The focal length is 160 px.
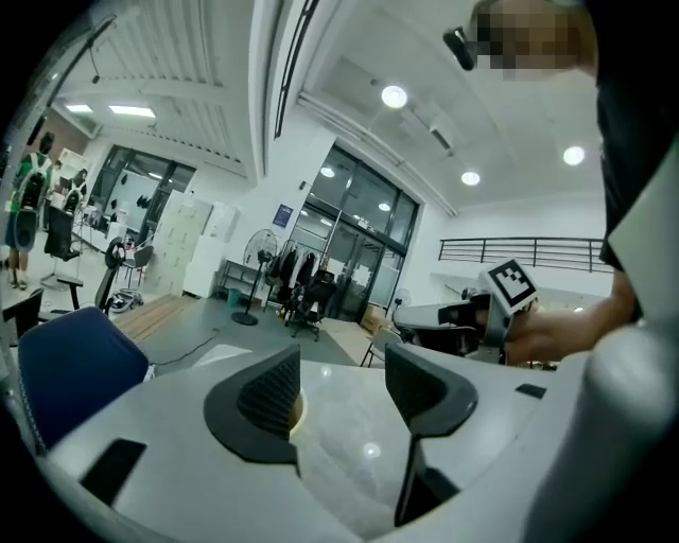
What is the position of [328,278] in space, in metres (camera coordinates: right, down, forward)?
(-0.251, 0.141, 2.448)

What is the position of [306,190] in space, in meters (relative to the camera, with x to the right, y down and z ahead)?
(-0.870, -1.783, 3.345)

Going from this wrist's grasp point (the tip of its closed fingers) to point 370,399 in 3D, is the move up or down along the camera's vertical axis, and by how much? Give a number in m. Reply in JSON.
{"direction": "down", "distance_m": 0.423}

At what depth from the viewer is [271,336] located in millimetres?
2062

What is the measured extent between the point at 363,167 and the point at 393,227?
208.9 centimetres

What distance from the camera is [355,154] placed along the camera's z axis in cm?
399.9

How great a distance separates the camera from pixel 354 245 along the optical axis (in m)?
4.313

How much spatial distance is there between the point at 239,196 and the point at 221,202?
38.2cm

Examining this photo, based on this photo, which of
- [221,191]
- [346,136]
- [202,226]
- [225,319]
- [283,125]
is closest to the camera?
[225,319]

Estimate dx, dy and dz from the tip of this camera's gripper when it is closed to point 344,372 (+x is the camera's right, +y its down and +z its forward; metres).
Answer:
(-0.010, 0.395, 0.512)

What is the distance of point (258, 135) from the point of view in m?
1.620

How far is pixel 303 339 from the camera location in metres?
2.361

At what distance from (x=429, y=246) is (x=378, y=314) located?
3063 mm

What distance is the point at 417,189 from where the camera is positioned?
476.8cm

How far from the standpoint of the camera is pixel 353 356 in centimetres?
234.6

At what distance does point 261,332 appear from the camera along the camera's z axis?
207.0cm

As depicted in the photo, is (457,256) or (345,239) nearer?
(345,239)

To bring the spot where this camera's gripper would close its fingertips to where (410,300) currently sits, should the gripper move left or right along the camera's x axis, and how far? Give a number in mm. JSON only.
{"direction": "right", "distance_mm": 1943}

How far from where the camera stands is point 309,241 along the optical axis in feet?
12.195

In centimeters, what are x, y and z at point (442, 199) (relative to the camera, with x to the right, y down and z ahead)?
(339.7, -240.7, 478.8)

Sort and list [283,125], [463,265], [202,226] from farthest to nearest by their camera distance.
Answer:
[463,265] → [283,125] → [202,226]

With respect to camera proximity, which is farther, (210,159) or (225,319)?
(210,159)

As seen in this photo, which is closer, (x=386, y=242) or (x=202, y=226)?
(x=202, y=226)

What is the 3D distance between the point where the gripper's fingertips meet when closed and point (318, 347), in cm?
251.2

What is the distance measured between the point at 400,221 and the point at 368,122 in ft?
10.325

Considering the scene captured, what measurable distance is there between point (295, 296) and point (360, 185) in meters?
3.552

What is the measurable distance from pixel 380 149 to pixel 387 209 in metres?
1.817
